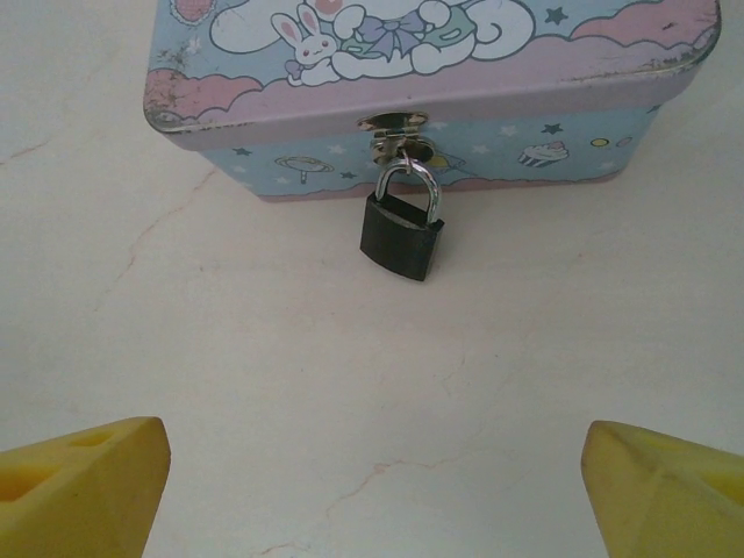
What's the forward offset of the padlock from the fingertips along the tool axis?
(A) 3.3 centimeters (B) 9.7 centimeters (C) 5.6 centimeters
B
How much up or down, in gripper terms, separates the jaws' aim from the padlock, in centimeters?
up 0.9 centimeters
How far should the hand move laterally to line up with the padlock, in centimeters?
right 0.9 centimeters
